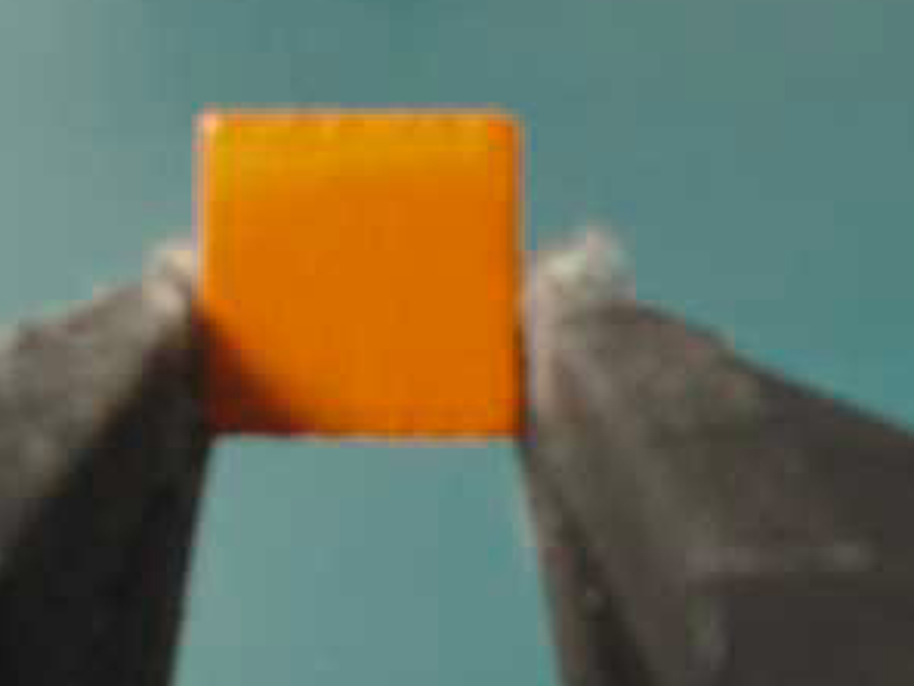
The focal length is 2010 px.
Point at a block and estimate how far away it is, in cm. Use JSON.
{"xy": [356, 270], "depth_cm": 14.3}
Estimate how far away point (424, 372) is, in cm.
14.3
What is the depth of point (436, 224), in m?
0.143
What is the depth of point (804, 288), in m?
0.290
